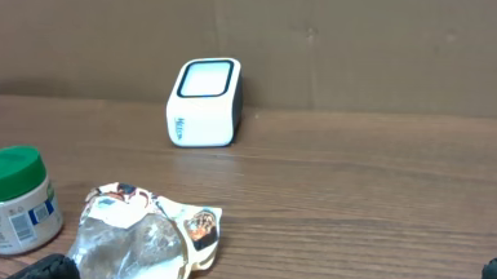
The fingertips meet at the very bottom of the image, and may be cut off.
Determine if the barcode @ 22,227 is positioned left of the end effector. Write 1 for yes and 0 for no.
1

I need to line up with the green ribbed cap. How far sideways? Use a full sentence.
The TCP must translate sideways to align with the green ribbed cap, by 24.6 centimetres to the left.

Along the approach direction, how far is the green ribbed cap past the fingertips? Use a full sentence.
The gripper's remaining advance to be level with the green ribbed cap is 24.4 centimetres.

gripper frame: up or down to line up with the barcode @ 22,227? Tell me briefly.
Move down.

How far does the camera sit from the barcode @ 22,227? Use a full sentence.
From where the picture was taken, the barcode @ 22,227 is about 37.9 centimetres away.

